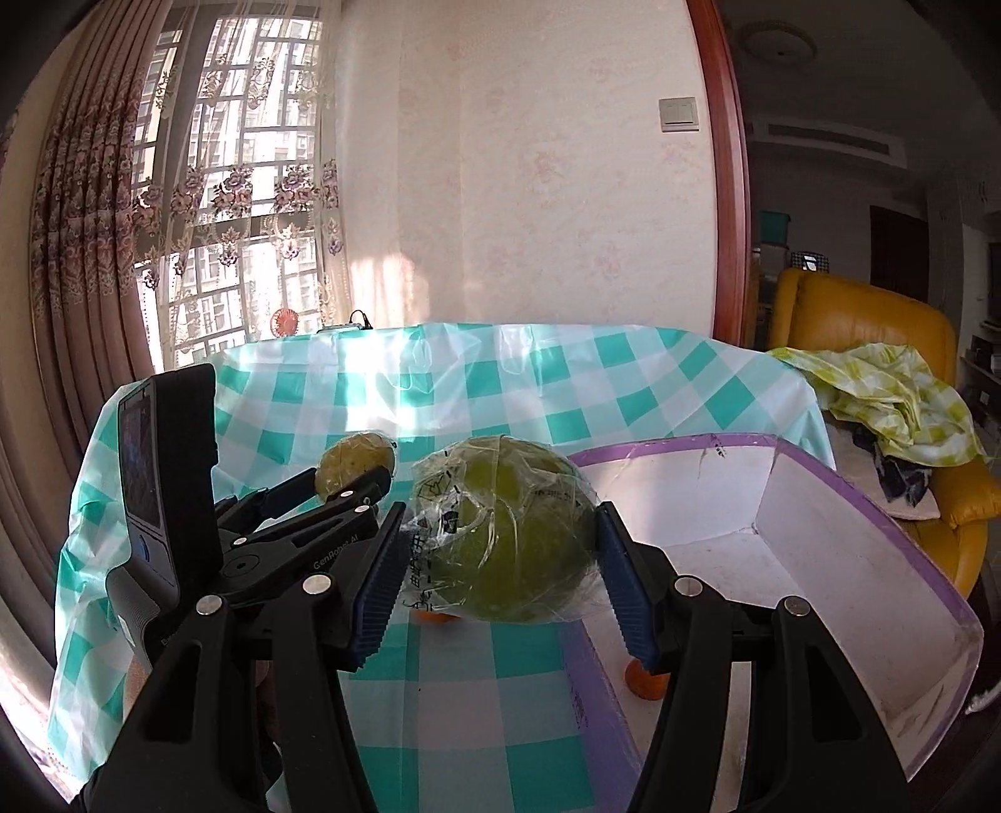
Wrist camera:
Question: Ranking the objects by how close they appear to the image's bottom edge, closest first, does the yellow armchair seen at x=821, y=311 rank above the yellow-green fruit seen at x=508, y=548?
a: yes b: no
Answer: b

Question: If the photo were mistakenly rotated 180 degrees and then flipped left-to-right, which side of centre would the yellow armchair seen at x=821, y=311 be on, left or right?
a: right b: left
Answer: a

Question: Viewed from the camera, which direction does the yellow armchair seen at x=821, y=311 move if it trades places with the yellow-green fruit seen at x=508, y=548: right or left?
a: right b: left
Answer: b

Question: Suppose a depth sensor's output is colored so far things are bright and near things are dark. Which of the yellow armchair seen at x=821, y=311 or the yellow-green fruit seen at x=508, y=548 shows up brighter?
a: the yellow armchair b: the yellow-green fruit
Answer: a

